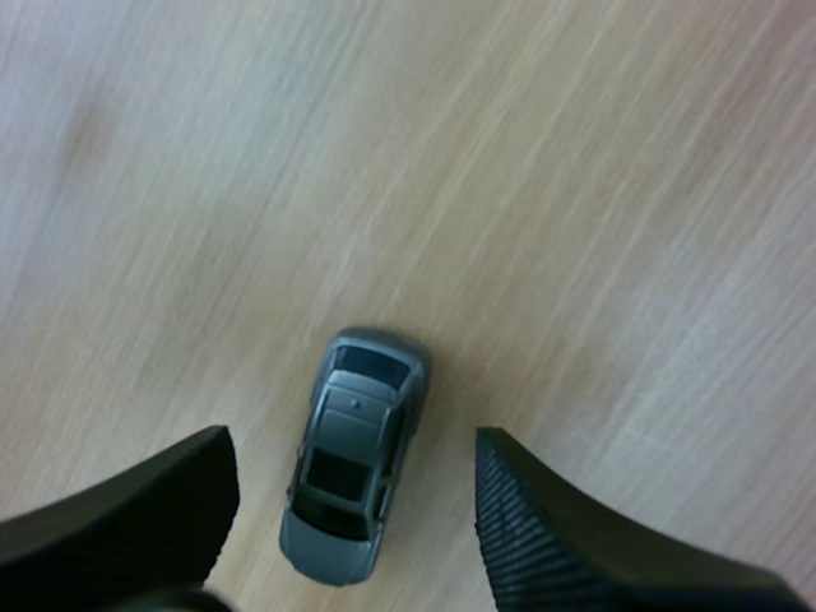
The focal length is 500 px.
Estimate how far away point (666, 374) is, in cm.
12.2
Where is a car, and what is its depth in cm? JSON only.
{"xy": [370, 392], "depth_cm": 11.5}
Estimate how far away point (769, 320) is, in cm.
11.7
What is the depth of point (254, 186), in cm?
12.6
